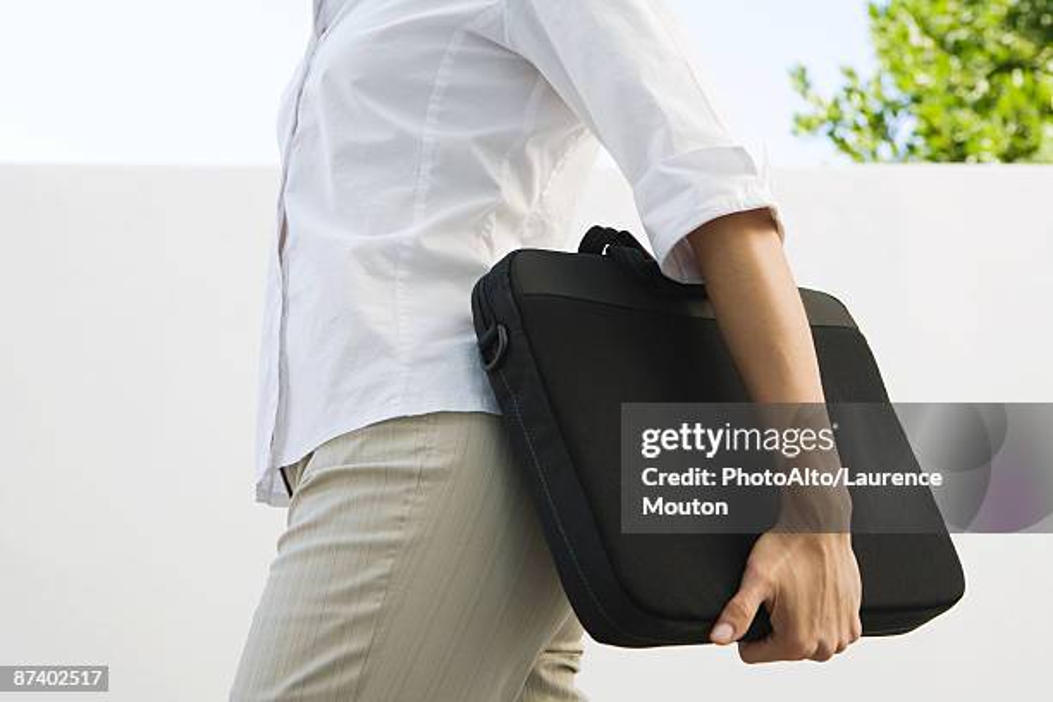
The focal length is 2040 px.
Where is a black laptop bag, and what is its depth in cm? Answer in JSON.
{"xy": [665, 358], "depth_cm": 148.1}
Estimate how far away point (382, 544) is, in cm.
141.8
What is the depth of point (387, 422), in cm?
144.4
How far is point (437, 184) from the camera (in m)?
1.48
